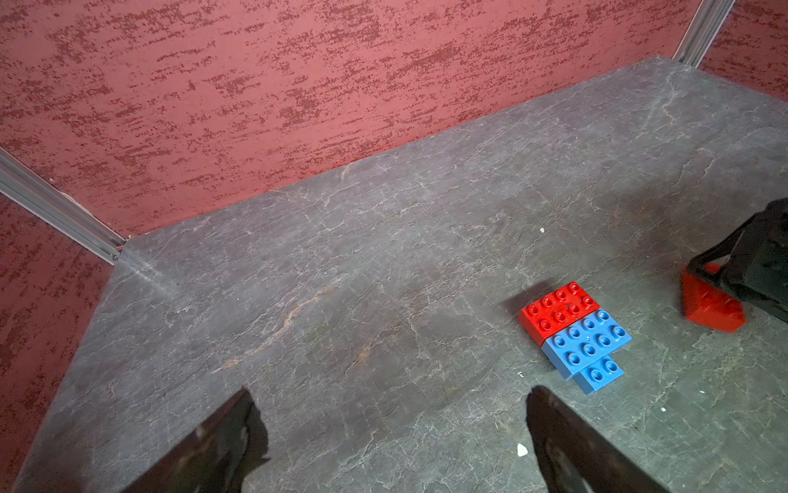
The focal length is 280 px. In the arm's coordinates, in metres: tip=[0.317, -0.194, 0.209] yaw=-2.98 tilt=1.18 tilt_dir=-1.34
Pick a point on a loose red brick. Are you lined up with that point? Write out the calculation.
Loose red brick: pixel (712, 305)
Where the gripper would land if lowered vertically: (427, 460)
Error right in the image ≈ 0.272 m
Error up in the image ≈ 0.103 m
Image right, in the arm's axes = (cos(yaw), sin(yaw)) = (cos(-2.98), sin(-2.98)) = (-0.987, -0.161)
Image up, in the arm's axes = (-sin(yaw), cos(yaw)) = (0.161, -0.987)
Move = error right × image right + error up × image up = 0.272 × (-0.987, -0.161) + 0.103 × (0.161, -0.987) = (-0.252, -0.145) m
New position = tip + move = (0.317, -0.194) + (-0.252, -0.145) = (0.065, -0.339) m
Distance to move = √((-0.252)² + (-0.145)²) = 0.291 m
Lined up (within 0.02 m)? 0.291 ≥ 0.02, so no
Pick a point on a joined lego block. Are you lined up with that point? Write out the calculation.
Joined lego block: pixel (573, 335)
Where the gripper would land if lowered vertically: (427, 460)
Error right in the image ≈ 0.140 m
Error up in the image ≈ 0.081 m
Image right, in the arm's axes = (cos(yaw), sin(yaw)) = (cos(-2.98), sin(-2.98)) = (-0.987, -0.161)
Image up, in the arm's axes = (-sin(yaw), cos(yaw)) = (0.161, -0.987)
Move = error right × image right + error up × image up = 0.140 × (-0.987, -0.161) + 0.081 × (0.161, -0.987) = (-0.125, -0.102) m
New position = tip + move = (0.317, -0.194) + (-0.125, -0.102) = (0.192, -0.296) m
Distance to move = √((-0.125)² + (-0.102)²) = 0.161 m
Lined up (within 0.02 m)? 0.161 ≥ 0.02, so no
